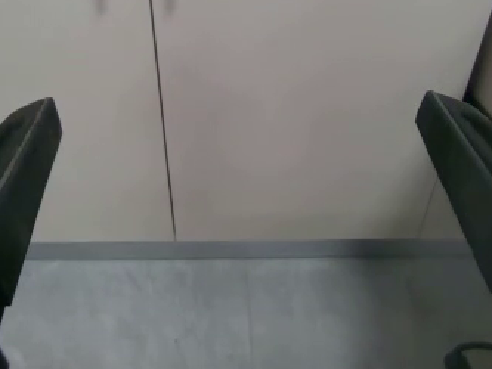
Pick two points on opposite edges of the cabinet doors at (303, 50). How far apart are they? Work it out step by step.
True size ≈ 41.3 cm
Opposite edges: (158, 50), (475, 50)
Apparent size = 475 - 158 = 317 px
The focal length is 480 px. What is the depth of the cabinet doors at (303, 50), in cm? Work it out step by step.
Depth = focal length * true size / apparent size = 480 * 41.3 / 317 = 62.5 cm
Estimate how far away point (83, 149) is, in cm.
72.2
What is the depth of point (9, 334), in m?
0.827
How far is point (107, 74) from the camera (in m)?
0.644
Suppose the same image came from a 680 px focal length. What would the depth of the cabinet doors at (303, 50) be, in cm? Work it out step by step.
Depth = focal length * true size / apparent size = 680 * 41.3 / 317 = 88.6 cm
